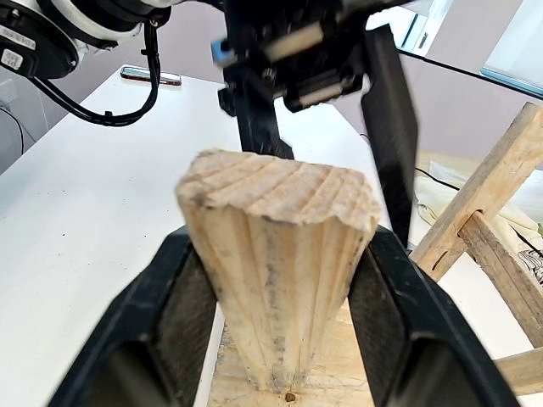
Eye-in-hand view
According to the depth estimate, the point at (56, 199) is 32cm from the camera.
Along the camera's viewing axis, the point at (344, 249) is 7cm out.
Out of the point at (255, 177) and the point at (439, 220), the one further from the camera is the point at (439, 220).
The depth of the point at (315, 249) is 6cm.
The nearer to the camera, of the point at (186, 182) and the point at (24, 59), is the point at (186, 182).
